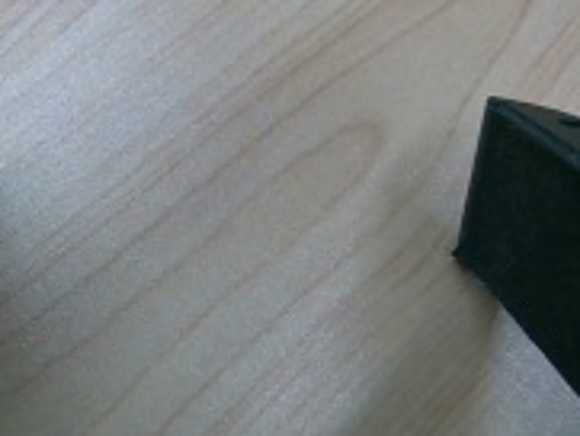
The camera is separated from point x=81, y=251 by 10.2 centimetres.
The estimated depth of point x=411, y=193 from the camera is 11.5 centimetres.
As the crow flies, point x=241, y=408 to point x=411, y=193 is 4.3 centimetres.
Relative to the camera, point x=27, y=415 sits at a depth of 9.3 centimetres.
